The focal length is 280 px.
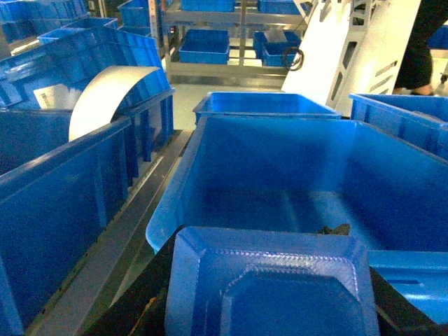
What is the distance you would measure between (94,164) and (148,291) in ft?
1.293

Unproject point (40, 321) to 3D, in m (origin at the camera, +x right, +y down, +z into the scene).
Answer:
(-0.195, 0.151, 0.289)

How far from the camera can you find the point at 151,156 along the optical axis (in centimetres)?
72.9

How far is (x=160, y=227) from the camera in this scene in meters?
0.191

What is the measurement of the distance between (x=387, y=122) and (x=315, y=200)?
34.8 cm

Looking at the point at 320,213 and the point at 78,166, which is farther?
the point at 320,213

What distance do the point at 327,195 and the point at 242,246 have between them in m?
0.571

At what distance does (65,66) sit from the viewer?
0.541m

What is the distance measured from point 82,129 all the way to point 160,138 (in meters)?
0.360

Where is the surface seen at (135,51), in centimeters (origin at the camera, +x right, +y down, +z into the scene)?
(-23.7, -31.0, 70.3)

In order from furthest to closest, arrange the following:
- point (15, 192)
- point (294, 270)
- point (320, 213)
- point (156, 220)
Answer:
point (320, 213)
point (15, 192)
point (156, 220)
point (294, 270)

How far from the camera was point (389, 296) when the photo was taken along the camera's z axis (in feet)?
0.208

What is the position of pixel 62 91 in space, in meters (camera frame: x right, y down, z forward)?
(-0.336, -0.166, 0.564)

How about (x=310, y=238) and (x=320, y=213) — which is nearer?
(x=310, y=238)

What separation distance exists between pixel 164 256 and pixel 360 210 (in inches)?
20.91

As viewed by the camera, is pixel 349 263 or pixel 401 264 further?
pixel 401 264

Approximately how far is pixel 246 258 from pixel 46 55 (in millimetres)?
630

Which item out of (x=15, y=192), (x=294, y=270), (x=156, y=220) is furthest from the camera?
(x=15, y=192)

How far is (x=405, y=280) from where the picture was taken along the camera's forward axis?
0.172 metres

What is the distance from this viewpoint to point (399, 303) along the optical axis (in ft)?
0.204

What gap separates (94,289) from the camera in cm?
32.3

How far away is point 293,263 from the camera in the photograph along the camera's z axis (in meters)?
0.061

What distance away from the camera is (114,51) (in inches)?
22.79
